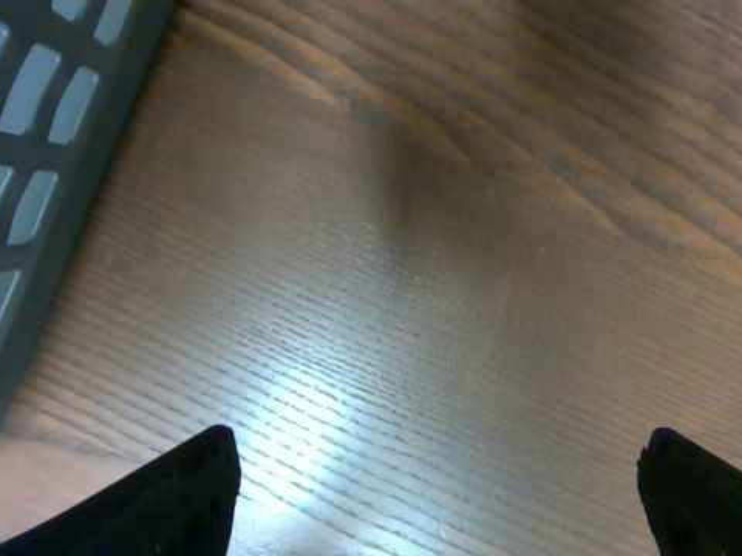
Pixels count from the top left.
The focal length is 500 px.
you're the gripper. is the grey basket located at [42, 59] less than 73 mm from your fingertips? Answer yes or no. No.
